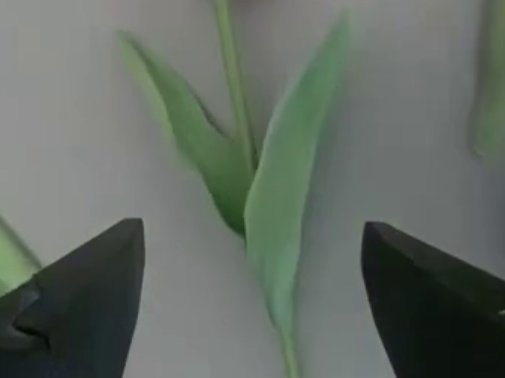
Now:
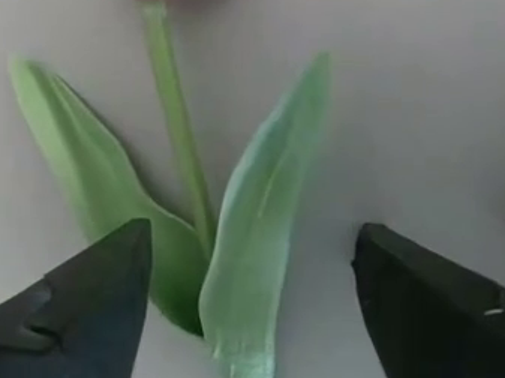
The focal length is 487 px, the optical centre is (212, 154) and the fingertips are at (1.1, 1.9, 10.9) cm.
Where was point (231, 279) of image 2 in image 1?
[269, 191]
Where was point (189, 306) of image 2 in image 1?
[236, 211]
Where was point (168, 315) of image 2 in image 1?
[220, 214]
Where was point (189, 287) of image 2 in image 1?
[237, 196]
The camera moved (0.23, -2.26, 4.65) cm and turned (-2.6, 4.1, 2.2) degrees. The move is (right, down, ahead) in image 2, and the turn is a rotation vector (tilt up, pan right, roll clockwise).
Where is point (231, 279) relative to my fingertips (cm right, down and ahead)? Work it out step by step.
In image 1: (269, 191)
Lens distortion: small
Without the rotation = (269, 191) rotated by (2.6, -4.1, -2.2) degrees = (235, 167)
Disparity in y = 167 − 279 = -112 px
Pixels from centre = 167 − 154 = 13 px
Depth = (focal length × move down − pixels from centre × move ahead) ÷ disparity = (487 × (-2.26) − 13 × 4.65) ÷ (-112) = (-1100.62 − 60.45) ÷ (-112) = -1161.07 ÷ (-112) = 10.4 cm
Right of the camera = (x − centre x) × depth ÷ focal length = (231 − 212) × 10.4 ÷ 487 = 0.4 cm
Down from the camera = (y − centre y) × depth ÷ focal length = (279 − 154) × 10.4 ÷ 487 = 2.7 cm
Offset = (right, down, depth) − fingertips = (0.4, 2.7, 10.4) − (1.1, 1.9, 10.9) = (-0.7, 0.8, -0.5) cm
Between the fingers? yes
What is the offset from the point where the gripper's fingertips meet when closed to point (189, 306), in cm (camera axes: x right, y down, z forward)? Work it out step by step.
In image 1: (236, 211)
Lens distortion: small
Without the rotation = (236, 211) rotated by (2.6, -4.1, -2.2) degrees = (203, 188)
Disparity in y = 188 − 306 = -118 px
Pixels from centre = 188 − 154 = 34 px
Depth = (focal length × move down − pixels from centre × move ahead) ÷ disparity = (487 × (-2.26) − 34 × 4.65) ÷ (-118) = (-1100.62 − 158.1) ÷ (-118) = -1258.72 ÷ (-118) = 10.7 cm
Right of the camera = (x − centre x) × depth ÷ focal length = (189 − 212) × 10.7 ÷ 487 = -0.5 cm
Down from the camera = (y − centre y) × depth ÷ focal length = (306 − 154) × 10.7 ÷ 487 = 3.3 cm
Offset = (right, down, depth) − fingertips = (-0.5, 3.3, 10.7) − (1.1, 1.9, 10.9) = (-1.6, 1.4, -0.2) cm
Between the fingers? maybe
